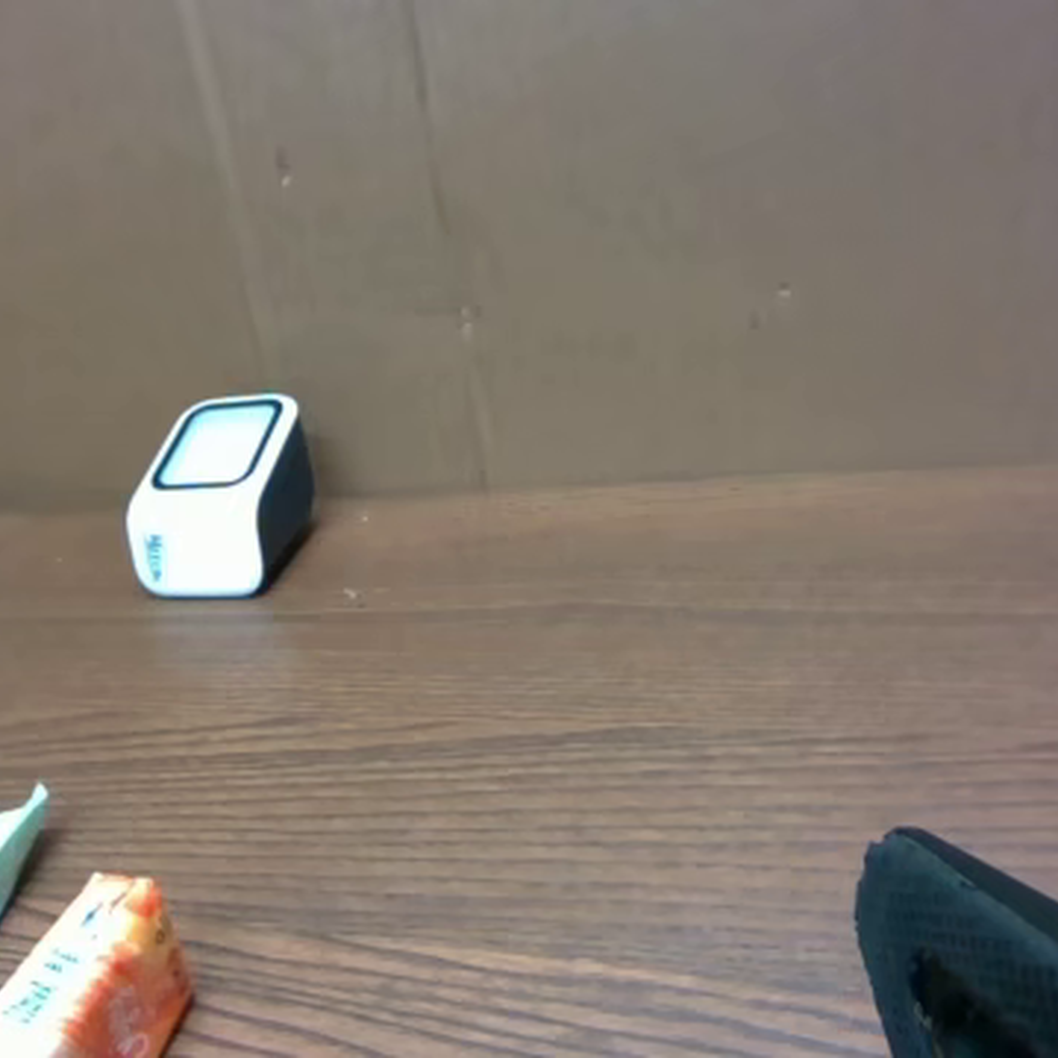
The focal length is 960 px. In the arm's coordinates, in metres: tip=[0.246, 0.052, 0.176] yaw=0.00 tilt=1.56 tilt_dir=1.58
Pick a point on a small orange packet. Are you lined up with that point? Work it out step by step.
Small orange packet: at (92, 1000)
Where the gripper would land, going straight down: below the image
Gap right in the image ≈ -0.116 m
Gap up in the image ≈ 0.111 m
Image right, in the arm's axes = (cos(yaw), sin(yaw)) = (cos(0.00), sin(0.00)) = (1.000, 0.000)
Image up, in the arm's axes = (-sin(yaw), cos(yaw)) = (0.000, 1.000)
Move = gap right × image right + gap up × image up = -0.116 × (1.000, 0.000) + 0.111 × (0.000, 1.000) = (-0.116, 0.111) m
Goal = tip + move = (0.246, 0.052) + (-0.116, 0.111) = (0.130, 0.163) m
Distance to move = √((-0.116)² + 0.111²) = 0.161 m
Lined up (within 0.02 m)? 0.161 ≥ 0.02, so no
